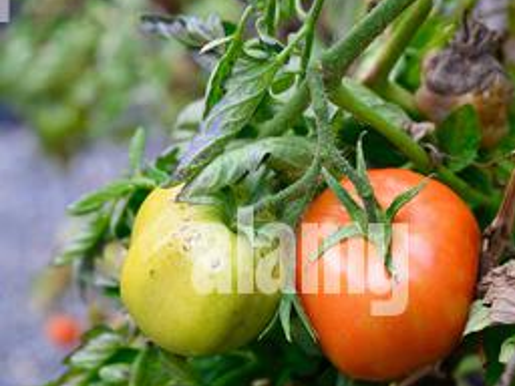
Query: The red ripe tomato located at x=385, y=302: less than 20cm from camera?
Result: No.
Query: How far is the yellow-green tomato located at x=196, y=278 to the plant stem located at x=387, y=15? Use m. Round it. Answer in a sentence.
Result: distance from the yellow-green tomato located at x=196, y=278 to the plant stem located at x=387, y=15 is roughly 0.11m
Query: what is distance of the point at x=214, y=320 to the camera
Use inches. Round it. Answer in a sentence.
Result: The estimated depth of the point at x=214, y=320 from the camera is 24in.
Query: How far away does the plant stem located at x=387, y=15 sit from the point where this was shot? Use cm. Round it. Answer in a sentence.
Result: The plant stem located at x=387, y=15 has a depth from the camera of 57cm.
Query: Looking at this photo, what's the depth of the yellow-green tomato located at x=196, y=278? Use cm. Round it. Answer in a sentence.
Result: Looking through the camera, the yellow-green tomato located at x=196, y=278 is about 60cm away.
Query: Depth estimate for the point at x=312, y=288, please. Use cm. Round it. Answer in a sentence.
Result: From where the picture was taken, the point at x=312, y=288 is about 60cm away.
